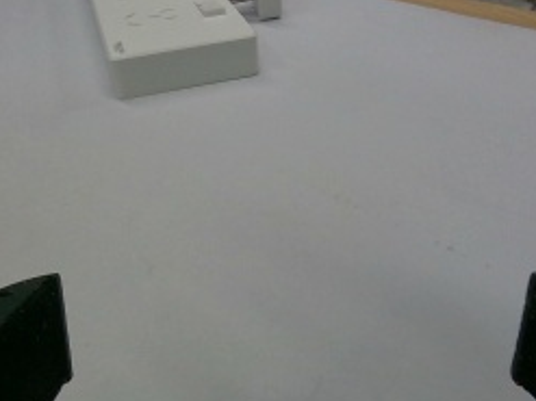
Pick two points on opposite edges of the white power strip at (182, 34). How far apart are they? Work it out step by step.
True size ≈ 8.3 cm
Endpoints: (105, 49), (246, 23)
Size in pixels = √((246 - 105)² + (49 - 23)²) = 143 px
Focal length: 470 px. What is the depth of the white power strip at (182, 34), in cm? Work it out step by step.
Distance from the camera = focal length × true size / size in pixels = 470 × 8.3 / 143 = 27.3 cm
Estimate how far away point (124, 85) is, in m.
0.267
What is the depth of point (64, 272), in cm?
18.5
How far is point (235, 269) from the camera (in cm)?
18.3
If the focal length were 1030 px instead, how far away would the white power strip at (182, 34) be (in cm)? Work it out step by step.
Distance from the camera = focal length × true size / size in pixels = 1030 × 8.3 / 143 = 59.8 cm
